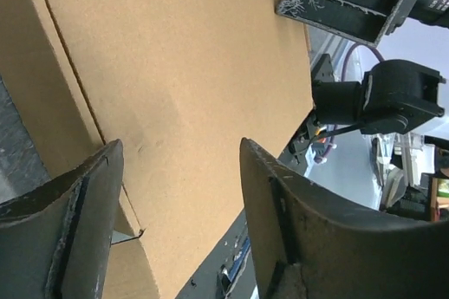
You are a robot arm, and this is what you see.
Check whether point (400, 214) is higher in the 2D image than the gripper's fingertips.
no
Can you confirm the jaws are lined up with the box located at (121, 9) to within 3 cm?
no
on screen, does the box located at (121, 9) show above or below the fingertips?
above
